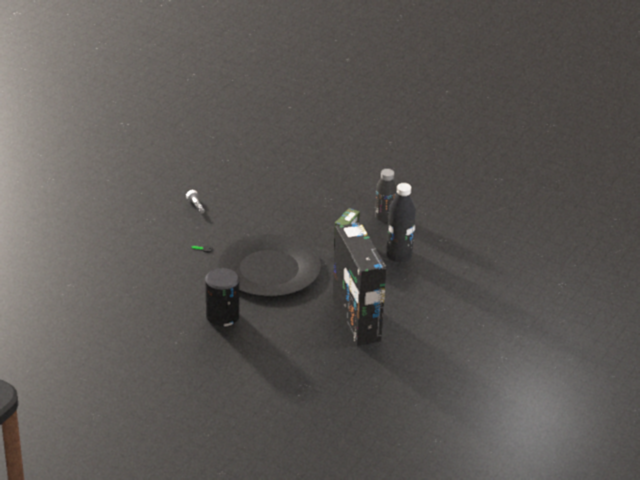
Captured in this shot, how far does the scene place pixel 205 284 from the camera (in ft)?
11.385

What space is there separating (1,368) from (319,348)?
0.675m

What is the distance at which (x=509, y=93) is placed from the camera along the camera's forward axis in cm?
434.7

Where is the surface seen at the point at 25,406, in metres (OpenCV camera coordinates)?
(-0.602, 0.340, 3.272)

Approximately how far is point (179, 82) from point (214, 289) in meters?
1.058

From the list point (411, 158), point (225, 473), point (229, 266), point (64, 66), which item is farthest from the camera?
point (64, 66)

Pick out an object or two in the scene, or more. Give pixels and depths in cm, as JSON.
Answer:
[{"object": "can", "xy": [222, 297], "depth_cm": 344.8}, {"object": "bottle", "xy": [385, 194], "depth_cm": 379.4}]

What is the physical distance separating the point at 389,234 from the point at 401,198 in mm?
103

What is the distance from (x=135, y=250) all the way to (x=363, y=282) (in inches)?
24.92

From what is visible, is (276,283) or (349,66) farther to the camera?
(349,66)

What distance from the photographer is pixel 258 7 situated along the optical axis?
15.433 feet

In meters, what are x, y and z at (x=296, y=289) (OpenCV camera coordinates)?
(-0.053, 0.111, 3.593)

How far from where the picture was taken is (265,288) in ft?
11.805

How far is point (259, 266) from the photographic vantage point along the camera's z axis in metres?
3.675

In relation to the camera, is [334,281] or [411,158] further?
[411,158]

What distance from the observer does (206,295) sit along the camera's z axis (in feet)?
11.399

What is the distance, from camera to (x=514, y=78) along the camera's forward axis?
4.414 meters

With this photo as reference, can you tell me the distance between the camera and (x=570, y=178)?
13.182ft
